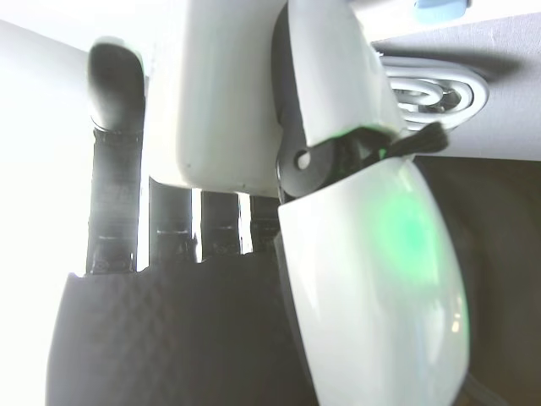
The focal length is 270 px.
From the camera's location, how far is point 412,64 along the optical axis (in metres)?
0.17

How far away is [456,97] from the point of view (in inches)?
7.65

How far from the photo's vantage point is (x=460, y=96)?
19.2 cm

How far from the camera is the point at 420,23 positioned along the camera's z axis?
10.8cm

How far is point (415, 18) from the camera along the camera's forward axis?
10.5 cm

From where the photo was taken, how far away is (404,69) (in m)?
0.17
